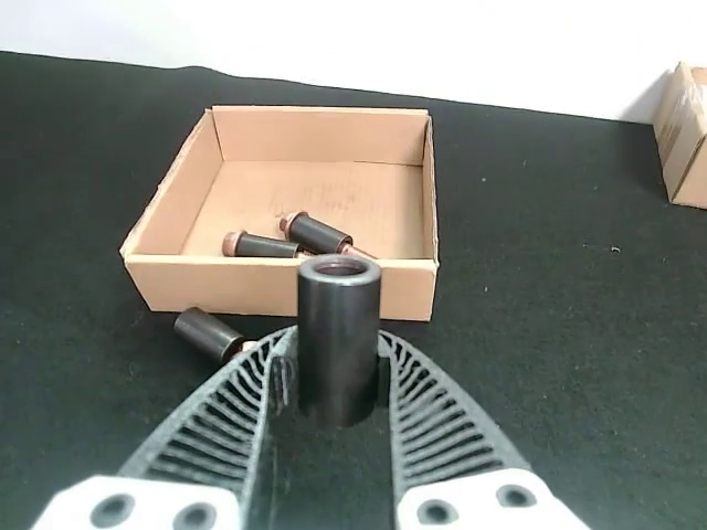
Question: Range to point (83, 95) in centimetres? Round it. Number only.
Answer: 48

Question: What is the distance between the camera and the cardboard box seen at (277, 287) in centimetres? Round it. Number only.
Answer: 26

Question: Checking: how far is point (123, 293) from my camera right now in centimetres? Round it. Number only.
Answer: 31

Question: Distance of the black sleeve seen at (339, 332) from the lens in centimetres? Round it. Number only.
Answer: 11

